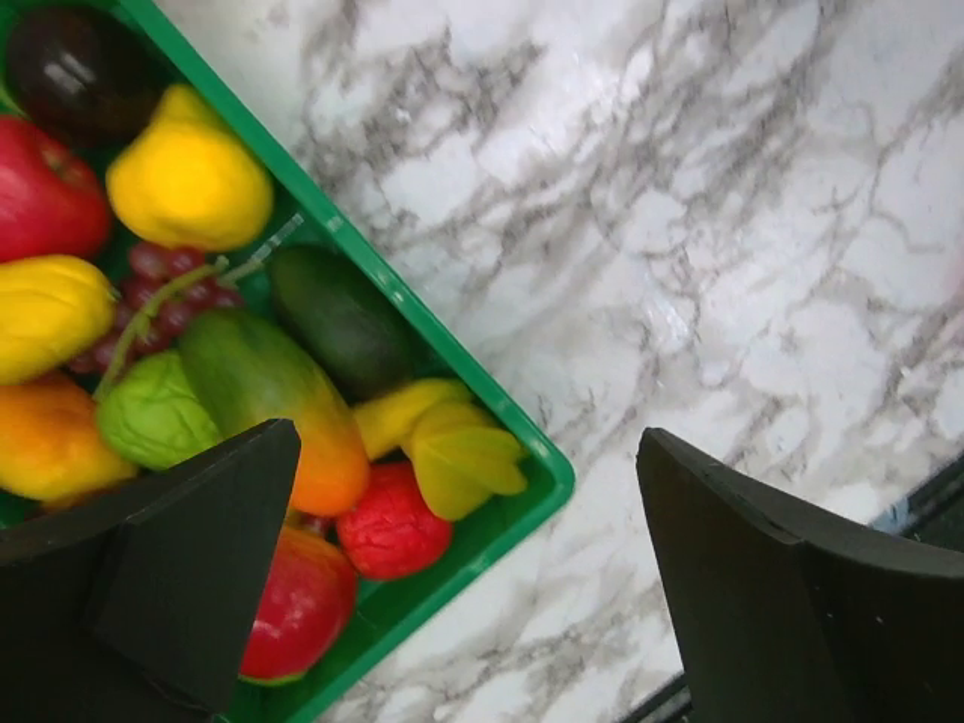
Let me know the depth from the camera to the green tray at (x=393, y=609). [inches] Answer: 13.2 inches
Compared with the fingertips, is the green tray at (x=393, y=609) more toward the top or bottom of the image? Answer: bottom
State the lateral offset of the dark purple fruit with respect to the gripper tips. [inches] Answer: 7.1 inches to the left
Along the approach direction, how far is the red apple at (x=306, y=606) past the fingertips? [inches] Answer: 0.5 inches
